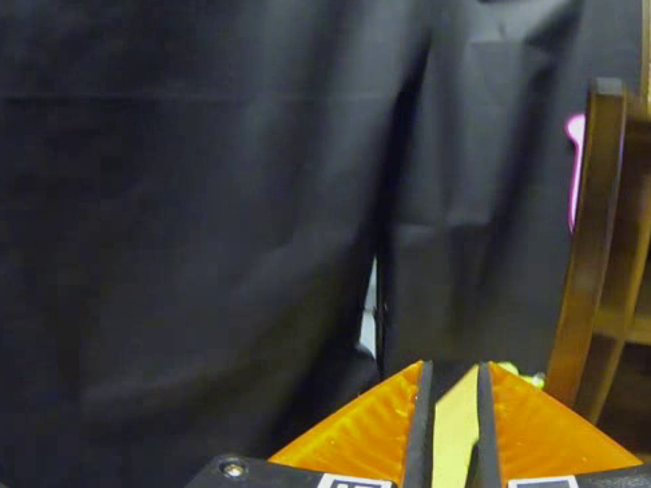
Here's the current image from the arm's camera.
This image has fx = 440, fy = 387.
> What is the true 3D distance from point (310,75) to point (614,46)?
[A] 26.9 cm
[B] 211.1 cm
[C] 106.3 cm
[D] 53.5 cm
[D] 53.5 cm
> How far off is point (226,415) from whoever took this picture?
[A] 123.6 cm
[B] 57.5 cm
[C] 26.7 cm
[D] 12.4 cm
[B] 57.5 cm
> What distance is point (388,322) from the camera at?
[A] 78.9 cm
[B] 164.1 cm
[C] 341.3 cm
[A] 78.9 cm
